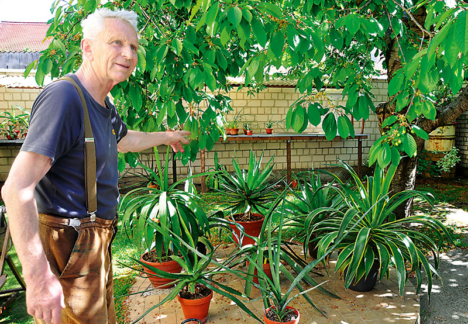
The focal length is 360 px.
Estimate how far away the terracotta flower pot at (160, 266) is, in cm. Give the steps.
Opposite edges: (140, 258), (181, 271)
True span ≈ 32.9 cm
Apparent span = sqrt((181 - 140)^2 + (271 - 258)^2) = 43 px
Distance from the camera = focal length * true span / apparent span = 360 * 32.9 / 43 = 275.4 cm
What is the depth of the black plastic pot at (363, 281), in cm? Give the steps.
Opposite edges: (343, 272), (378, 272)
True span ≈ 25.9 cm
Apparent span = 378 - 343 = 35 px
Distance from the camera = focal length * true span / apparent span = 360 * 25.9 / 35 = 266.4 cm
